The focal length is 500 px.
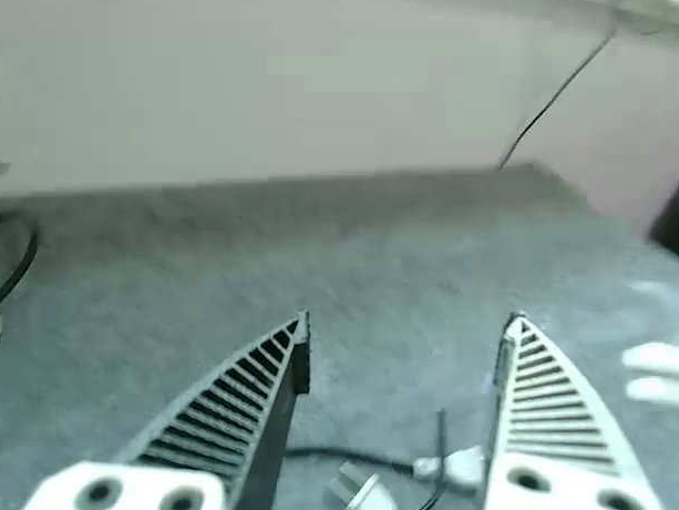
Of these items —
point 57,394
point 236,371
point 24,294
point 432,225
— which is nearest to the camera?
point 236,371

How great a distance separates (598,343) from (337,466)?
0.280m

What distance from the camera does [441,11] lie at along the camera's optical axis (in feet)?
1.560

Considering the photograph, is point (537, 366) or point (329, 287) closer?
point (537, 366)

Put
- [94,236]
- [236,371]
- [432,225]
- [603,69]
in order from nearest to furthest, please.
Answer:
[236,371] → [94,236] → [432,225] → [603,69]

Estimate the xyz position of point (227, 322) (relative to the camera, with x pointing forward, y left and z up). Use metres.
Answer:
(0.334, 0.075, -0.045)

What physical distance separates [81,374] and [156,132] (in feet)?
0.761

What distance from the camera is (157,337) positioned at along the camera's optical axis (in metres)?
0.309

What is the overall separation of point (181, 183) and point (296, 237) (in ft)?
0.435

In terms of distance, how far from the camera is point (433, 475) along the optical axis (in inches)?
11.39

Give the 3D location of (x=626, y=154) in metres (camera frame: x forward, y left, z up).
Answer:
(0.793, -0.453, 0.158)

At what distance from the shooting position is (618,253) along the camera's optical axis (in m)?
0.584

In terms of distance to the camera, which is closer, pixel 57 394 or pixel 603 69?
pixel 57 394

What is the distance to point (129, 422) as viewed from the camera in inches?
10.35

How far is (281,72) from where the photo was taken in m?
0.447

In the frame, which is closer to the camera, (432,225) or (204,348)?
(204,348)

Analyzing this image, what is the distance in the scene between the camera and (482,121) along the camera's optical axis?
0.603 meters

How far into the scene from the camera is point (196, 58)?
405mm

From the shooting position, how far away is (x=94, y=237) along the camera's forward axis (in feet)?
1.176

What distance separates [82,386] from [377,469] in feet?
0.549

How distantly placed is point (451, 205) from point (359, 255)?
16.9 cm

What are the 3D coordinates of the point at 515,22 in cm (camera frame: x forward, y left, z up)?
(52.4, -18.4, 24.3)

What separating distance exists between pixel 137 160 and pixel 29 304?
181 mm
